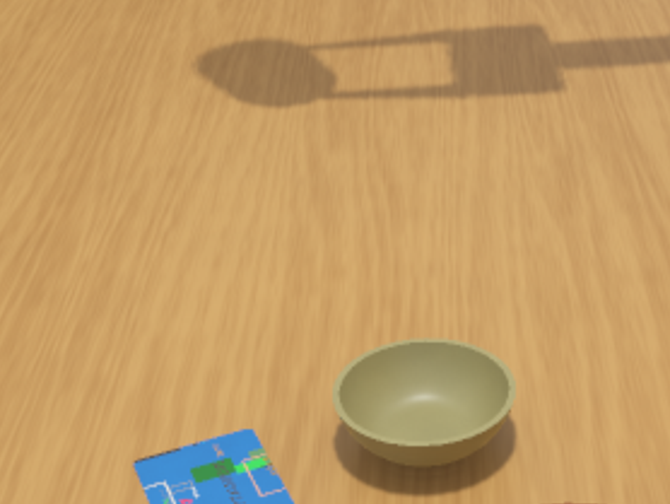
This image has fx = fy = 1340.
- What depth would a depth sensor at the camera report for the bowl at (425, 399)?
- The depth is 603 mm.
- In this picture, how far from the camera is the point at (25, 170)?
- The depth is 852 mm.
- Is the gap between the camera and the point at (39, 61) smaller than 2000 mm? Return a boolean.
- true
